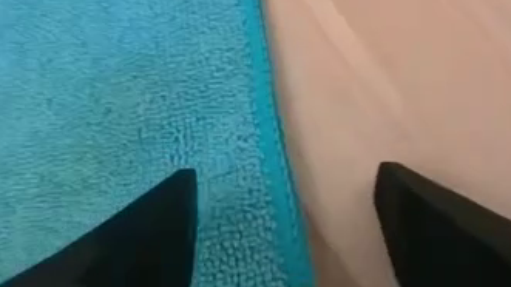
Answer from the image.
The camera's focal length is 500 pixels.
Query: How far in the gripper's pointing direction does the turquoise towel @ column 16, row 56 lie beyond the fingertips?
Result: 51mm
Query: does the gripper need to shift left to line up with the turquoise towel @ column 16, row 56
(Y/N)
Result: Y
